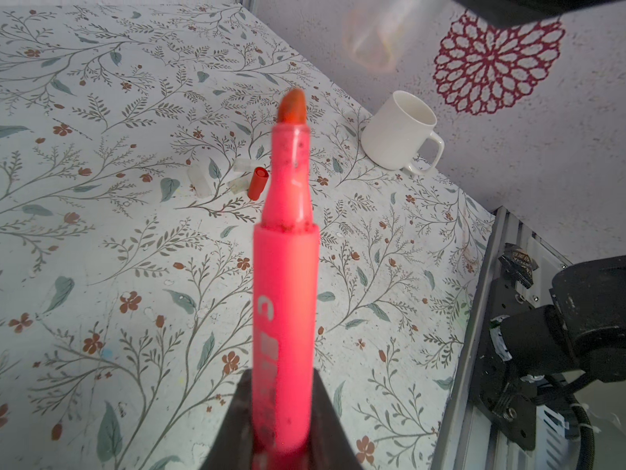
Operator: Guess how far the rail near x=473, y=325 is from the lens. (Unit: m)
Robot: 0.365 m from the camera.
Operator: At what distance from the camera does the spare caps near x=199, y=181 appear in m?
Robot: Estimated at 0.283 m.
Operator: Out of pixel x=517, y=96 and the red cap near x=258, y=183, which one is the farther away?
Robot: Pixel x=517, y=96 is further away.
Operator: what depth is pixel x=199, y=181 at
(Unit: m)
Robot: I'd estimate 0.283 m.
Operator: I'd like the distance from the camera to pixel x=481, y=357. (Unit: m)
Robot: About 0.330 m.
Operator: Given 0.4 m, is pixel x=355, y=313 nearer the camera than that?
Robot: Yes.
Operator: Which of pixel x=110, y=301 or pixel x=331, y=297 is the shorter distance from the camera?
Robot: Looks like pixel x=110, y=301.
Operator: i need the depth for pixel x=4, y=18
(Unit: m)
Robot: About 0.291 m.
